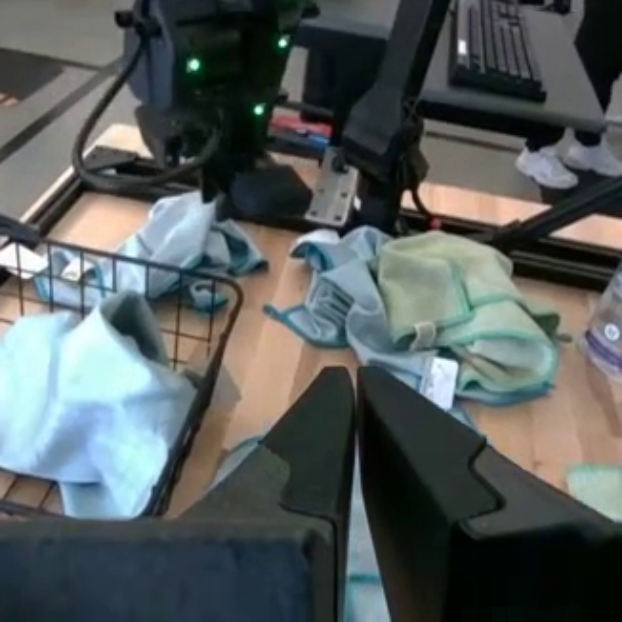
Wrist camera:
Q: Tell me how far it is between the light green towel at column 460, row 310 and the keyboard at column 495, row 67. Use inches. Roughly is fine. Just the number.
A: 23
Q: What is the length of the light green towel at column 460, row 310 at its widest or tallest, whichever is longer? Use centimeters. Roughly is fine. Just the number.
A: 20
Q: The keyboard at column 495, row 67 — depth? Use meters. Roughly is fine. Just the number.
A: 1.02
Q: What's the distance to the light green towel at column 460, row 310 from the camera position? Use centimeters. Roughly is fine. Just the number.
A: 61
